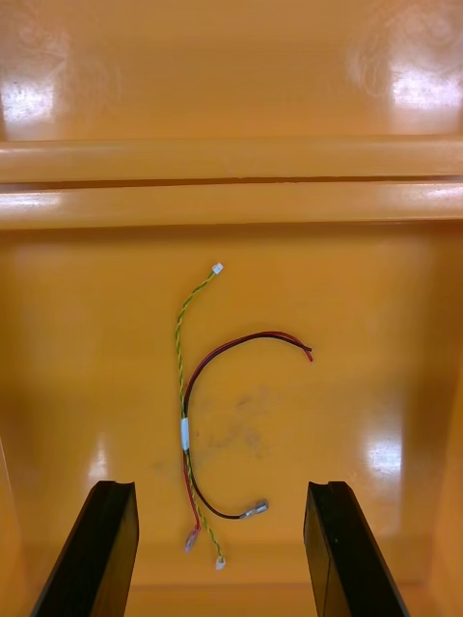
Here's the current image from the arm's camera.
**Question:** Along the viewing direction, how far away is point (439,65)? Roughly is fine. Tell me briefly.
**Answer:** The distance between the lens and point (439,65) is 192mm.

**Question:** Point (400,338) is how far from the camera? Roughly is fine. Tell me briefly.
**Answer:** The camera sees point (400,338) at a depth of 230mm.

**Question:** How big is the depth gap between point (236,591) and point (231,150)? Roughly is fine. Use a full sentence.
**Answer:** Seen from the camera, point (236,591) lies further off than point (231,150) by about 135mm.

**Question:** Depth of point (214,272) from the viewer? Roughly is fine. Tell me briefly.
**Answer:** Looking through the camera, point (214,272) is about 218mm away.

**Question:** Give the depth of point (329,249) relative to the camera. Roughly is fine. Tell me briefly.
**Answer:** Point (329,249) lies at roughly 216mm from the camera.

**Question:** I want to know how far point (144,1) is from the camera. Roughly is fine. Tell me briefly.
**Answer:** Point (144,1) sits 183mm from the camera.

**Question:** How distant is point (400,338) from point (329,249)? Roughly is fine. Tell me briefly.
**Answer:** The Euclidean distance from point (329,249) to point (400,338) measures 72mm.

